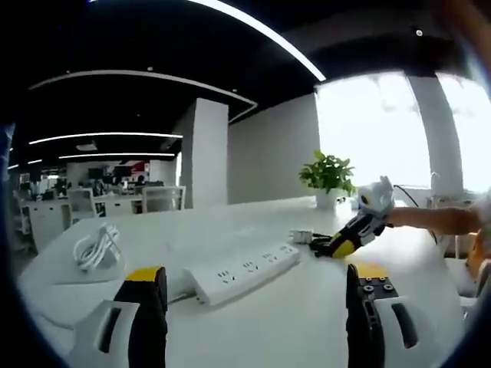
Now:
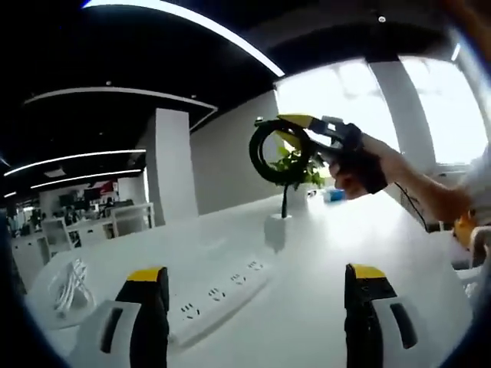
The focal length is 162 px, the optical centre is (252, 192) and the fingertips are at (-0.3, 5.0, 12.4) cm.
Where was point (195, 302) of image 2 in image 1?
[231, 270]
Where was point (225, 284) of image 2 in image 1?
[258, 260]
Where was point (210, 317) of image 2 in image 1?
[242, 286]
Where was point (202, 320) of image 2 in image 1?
[234, 287]
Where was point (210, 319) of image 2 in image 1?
[241, 287]
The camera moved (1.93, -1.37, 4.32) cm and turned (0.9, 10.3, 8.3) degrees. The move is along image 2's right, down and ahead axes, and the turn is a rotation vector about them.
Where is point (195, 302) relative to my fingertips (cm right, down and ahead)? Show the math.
Same point in image 1: (231, 270)
Lens distortion: too large to triangulate
Depth ≈ 15.2 cm
Right of the camera ≈ -6.9 cm
Down from the camera ≈ 13.1 cm
Offset = (right, down, depth) − fingertips = (-6.9, 13.1, 15.2) − (-0.3, 5.0, 12.4) = (-6.6, 8.1, 2.8) cm
Is that point where the fingertips would close? no
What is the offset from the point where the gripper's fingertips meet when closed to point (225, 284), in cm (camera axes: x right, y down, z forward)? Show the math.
Same point in image 1: (258, 260)
Lens distortion: too large to triangulate
Depth ≈ 19.1 cm
Right of the camera ≈ -3.7 cm
Down from the camera ≈ 12.4 cm
Offset = (right, down, depth) − fingertips = (-3.7, 12.4, 19.1) − (-0.3, 5.0, 12.4) = (-3.4, 7.4, 6.7) cm
Is that point where the fingertips would close? no
